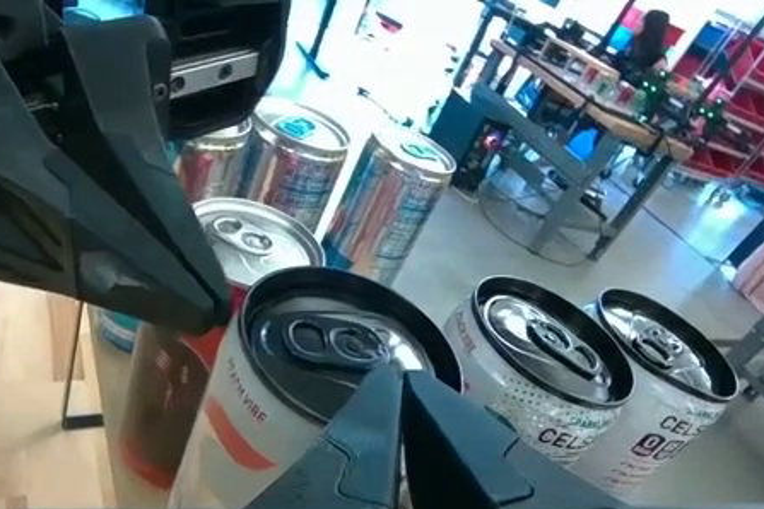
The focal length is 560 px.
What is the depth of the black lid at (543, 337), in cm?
16.0
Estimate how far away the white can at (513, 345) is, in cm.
15.2
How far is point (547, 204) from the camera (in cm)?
361.4
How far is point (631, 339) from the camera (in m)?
0.19
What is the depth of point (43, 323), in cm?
47.6
